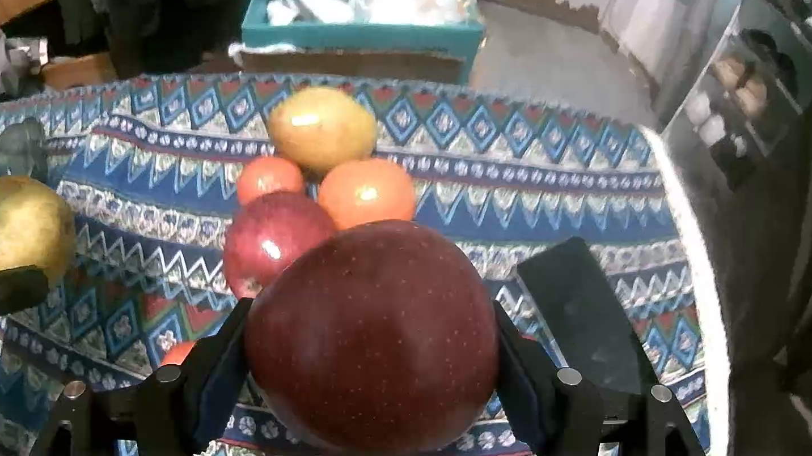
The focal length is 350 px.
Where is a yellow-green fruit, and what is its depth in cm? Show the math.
Position in the image: (318, 128)
Opposite edges: (275, 145), (367, 111)
Size in the image = sqrt((367 - 275)^2 + (145 - 111)^2) = 98 px
True size ≈ 6.8 cm
Distance = focal length * true size / size in the image = 350 * 6.8 / 98 = 24.3 cm
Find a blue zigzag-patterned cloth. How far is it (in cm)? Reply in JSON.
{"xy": [148, 159], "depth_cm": 26.2}
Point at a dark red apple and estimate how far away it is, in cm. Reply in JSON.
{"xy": [371, 345], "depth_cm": 7.5}
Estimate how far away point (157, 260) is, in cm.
22.3
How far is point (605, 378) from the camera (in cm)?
18.6
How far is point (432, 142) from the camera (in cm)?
29.0
